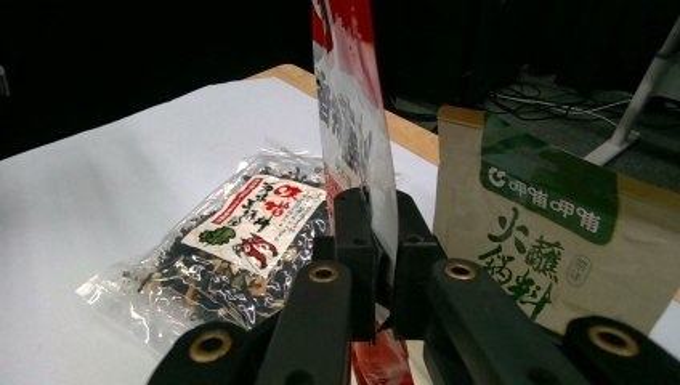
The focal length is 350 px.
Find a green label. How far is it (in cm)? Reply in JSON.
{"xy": [546, 180], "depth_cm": 16.9}
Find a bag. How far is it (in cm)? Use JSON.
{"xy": [568, 228], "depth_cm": 16.9}
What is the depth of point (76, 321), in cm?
30.9
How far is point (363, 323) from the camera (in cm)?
8.2
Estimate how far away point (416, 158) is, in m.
0.439
